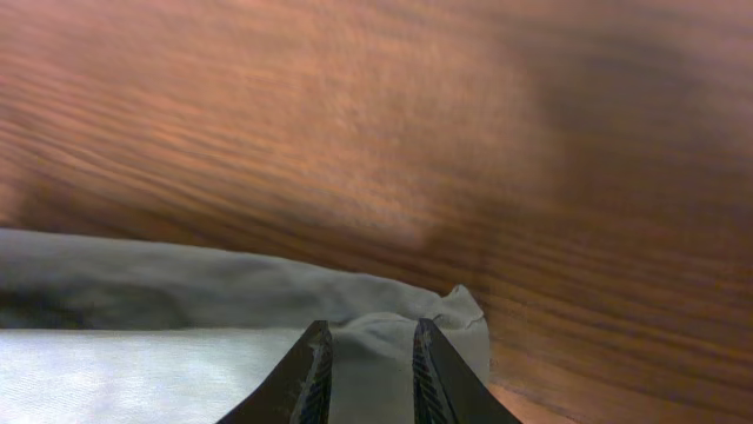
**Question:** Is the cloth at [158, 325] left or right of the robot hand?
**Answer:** Relative to the end effector, the cloth falls on the left.

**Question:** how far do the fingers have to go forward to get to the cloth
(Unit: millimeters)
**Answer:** The approach depth from the fingertips to the cloth is about 57 mm.

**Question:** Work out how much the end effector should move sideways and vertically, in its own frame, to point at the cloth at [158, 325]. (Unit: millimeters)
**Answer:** To center the cloth at [158, 325] on the tool axis, the gripper moves 94 mm left and 43 mm down.

